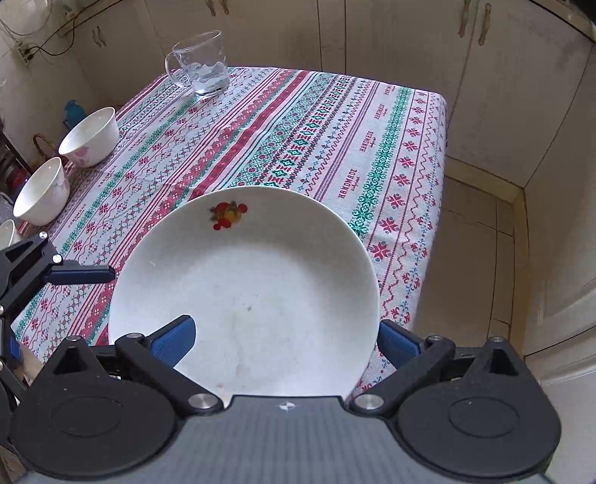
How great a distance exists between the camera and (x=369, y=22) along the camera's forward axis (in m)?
0.637

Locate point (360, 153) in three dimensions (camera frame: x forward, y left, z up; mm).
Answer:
(286, -67, 94)

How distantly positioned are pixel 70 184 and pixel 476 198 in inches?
48.12

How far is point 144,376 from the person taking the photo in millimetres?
65

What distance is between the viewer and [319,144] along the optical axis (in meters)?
0.301

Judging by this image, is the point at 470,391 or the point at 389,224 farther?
the point at 389,224

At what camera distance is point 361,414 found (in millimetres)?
52

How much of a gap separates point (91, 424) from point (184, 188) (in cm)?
27.6

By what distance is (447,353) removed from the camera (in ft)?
0.257

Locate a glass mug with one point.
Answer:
[200,64]

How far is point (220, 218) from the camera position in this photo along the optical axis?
21.5 cm

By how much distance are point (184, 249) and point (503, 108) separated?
970mm

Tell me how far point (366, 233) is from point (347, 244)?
69mm

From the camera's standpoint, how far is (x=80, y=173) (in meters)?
0.343

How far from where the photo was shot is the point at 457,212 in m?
0.913

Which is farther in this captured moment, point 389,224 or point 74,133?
point 74,133

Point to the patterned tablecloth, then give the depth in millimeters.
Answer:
(297, 136), 310 millimeters

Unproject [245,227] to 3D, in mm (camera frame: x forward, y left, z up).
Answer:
(216, 41, 11)

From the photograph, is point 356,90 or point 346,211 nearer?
point 346,211
